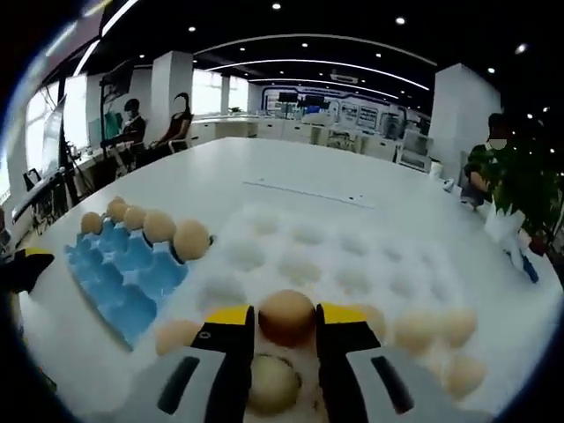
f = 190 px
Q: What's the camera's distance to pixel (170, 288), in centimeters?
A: 13.3
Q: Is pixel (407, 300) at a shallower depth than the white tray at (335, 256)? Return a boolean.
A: true
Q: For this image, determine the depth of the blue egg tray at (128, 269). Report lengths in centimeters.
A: 13.7
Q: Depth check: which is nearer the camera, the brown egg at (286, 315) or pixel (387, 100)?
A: brown egg at (286, 315)
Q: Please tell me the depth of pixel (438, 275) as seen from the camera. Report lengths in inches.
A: 6.1
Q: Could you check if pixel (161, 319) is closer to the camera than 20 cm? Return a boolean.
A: true
